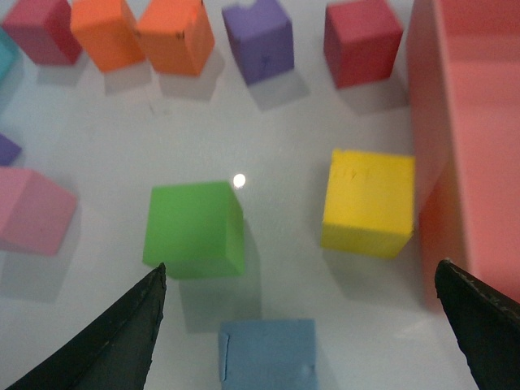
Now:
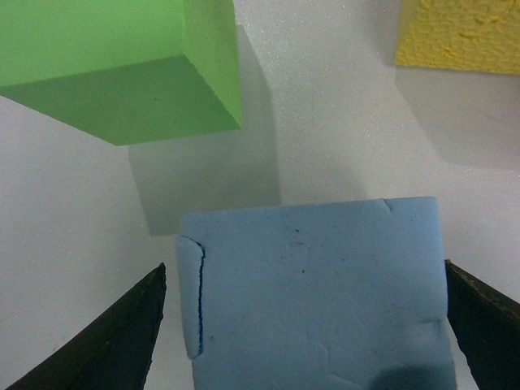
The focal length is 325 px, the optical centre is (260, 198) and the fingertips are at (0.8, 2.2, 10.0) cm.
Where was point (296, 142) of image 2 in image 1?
[271, 283]
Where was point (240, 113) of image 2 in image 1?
[243, 268]
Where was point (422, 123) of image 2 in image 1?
[335, 278]
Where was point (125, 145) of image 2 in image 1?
[178, 279]
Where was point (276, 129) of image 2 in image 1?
[261, 275]
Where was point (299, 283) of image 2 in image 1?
[264, 350]
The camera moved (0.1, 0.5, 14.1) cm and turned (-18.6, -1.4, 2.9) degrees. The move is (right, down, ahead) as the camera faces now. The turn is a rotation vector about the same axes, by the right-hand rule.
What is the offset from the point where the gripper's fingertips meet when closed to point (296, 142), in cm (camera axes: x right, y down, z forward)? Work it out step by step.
Same point in image 1: (271, 283)
Lens distortion: small
Without the rotation = (271, 283) rotated by (18.6, 1.4, -2.9) degrees = (280, 175)
Parallax in y = 175 - 142 = 33 px
Pixels from centre = 175 - 198 = -23 px
Depth = (focal length · move down - pixels from centre · move ahead) / parallax = (325 · 0.5 - (-23) · 14.1) / 33 = (162.5 - (-324.3)) / 33 = 486.8 / 33 = 14.8 cm
Right of the camera = (x - centre x) · depth / focal length = (296 - 260) · 14.8 / 325 = 1.6 cm
Down from the camera = (y - centre y) · depth / focal length = (142 - 198) · 14.8 / 325 = -2.6 cm
From the fingertips = (right, down, depth) - fingertips = (1.6, -2.6, 14.8) - (0.8, 2.2, 10.0) = (0.8, -4.8, 4.8) cm
Between the fingers? no
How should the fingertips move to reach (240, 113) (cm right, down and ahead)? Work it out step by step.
Same point in image 1: (243, 268)
Lens distortion: small
Without the rotation = (243, 268) rotated by (18.6, 1.4, -2.9) degrees = (252, 162)
Parallax in y = 162 - 113 = 49 px
Pixels from centre = 162 - 198 = -36 px
Depth = (focal length · move down - pixels from centre · move ahead) / parallax = (325 · 0.5 - (-36) · 14.1) / 49 = (162.5 - (-507.6)) / 49 = 670.1 / 49 = 13.7 cm
Right of the camera = (x - centre x) · depth / focal length = (240 - 260) · 13.7 / 325 = -0.8 cm
Down from the camera = (y - centre y) · depth / focal length = (113 - 198) · 13.7 / 325 = -3.6 cm
From the fingertips = (right, down, depth) - fingertips = (-0.8, -3.6, 13.7) - (0.8, 2.2, 10.0) = (-1.6, -5.8, 3.7) cm
Between the fingers? no
